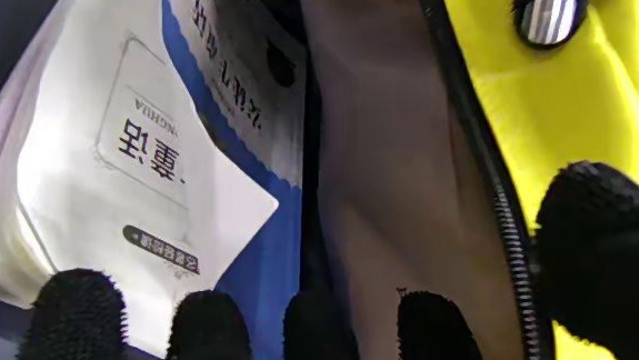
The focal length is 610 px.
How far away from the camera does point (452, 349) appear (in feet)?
0.38

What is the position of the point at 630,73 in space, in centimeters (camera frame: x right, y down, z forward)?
(9.2, -3.1, 16.8)

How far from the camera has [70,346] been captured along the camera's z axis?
0.10 meters

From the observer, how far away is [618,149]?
0.16 meters

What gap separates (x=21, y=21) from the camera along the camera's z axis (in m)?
0.25

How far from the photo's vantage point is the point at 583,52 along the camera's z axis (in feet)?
0.56

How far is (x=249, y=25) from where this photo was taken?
32.7 centimetres

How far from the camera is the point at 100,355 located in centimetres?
10.5

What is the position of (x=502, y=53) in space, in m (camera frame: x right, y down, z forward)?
(0.057, -0.039, 0.183)

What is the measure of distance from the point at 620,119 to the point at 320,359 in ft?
0.36

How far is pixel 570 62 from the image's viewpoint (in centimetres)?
17.3

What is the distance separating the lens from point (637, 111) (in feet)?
0.53

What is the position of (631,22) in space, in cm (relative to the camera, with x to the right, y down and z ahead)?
(9.3, -4.7, 17.0)
